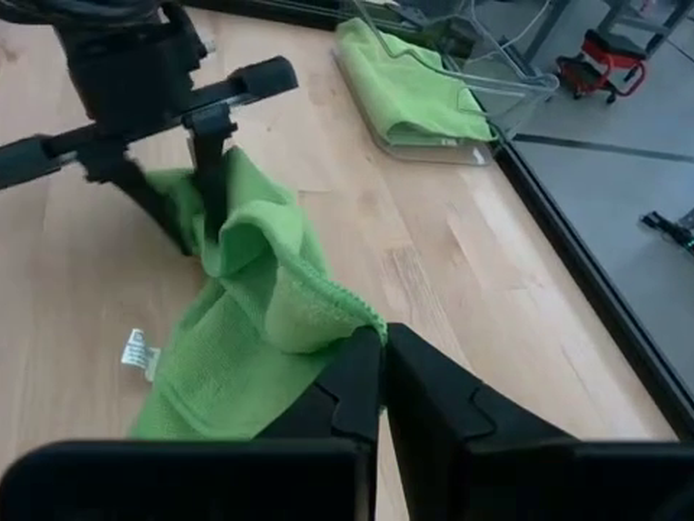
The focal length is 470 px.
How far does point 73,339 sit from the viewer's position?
26.3 centimetres

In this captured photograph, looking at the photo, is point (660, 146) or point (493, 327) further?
point (660, 146)

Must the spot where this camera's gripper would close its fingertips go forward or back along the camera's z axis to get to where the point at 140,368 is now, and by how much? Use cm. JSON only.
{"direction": "forward", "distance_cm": 15.7}

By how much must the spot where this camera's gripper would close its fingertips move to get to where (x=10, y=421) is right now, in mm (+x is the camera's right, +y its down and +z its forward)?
(-177, 62, 118)

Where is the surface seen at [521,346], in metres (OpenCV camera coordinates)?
(0.137, 0.068, 0.373)

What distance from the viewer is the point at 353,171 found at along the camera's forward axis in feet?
1.46

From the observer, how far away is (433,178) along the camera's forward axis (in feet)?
1.58

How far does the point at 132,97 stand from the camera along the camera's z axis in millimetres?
241

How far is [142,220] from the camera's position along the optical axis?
0.33 metres

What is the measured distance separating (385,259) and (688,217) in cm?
266.9

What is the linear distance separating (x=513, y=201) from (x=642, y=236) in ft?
7.10

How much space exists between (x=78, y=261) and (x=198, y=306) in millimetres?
84

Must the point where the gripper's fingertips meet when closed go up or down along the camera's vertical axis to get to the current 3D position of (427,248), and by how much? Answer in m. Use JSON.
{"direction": "up", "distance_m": 0.030}

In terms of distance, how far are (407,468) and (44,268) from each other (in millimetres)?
285

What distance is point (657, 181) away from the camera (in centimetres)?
271.0

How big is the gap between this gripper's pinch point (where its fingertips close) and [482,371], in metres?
0.26

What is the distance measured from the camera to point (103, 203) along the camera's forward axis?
12.99 inches

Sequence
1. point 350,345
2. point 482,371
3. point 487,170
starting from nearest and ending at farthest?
point 350,345
point 482,371
point 487,170

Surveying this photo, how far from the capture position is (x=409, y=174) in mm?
474

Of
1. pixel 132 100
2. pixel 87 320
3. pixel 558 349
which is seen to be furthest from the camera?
pixel 558 349

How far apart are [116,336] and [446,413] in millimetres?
258

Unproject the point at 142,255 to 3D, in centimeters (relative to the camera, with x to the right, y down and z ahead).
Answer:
(-14.0, -0.3, 31.4)

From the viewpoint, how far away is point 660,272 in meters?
2.13

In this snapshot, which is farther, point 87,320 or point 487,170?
point 487,170

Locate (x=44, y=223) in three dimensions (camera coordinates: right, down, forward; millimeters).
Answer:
(-203, -25, 304)

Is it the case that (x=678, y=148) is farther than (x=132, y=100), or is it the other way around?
(x=678, y=148)

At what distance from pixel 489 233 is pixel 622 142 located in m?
2.97
